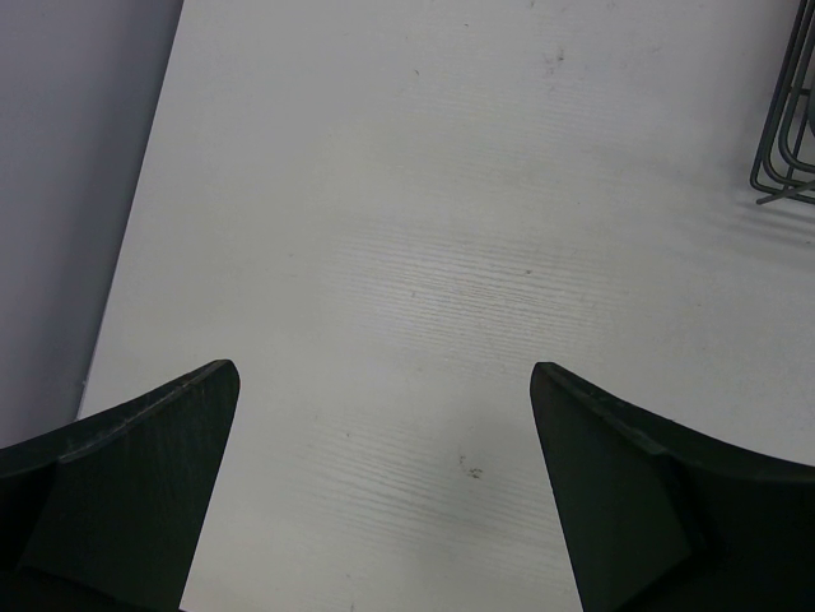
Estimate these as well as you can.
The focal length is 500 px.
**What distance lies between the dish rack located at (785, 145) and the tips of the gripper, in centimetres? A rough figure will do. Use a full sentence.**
From the fingertips, the distance to the dish rack located at (785, 145) comes to 24 centimetres.

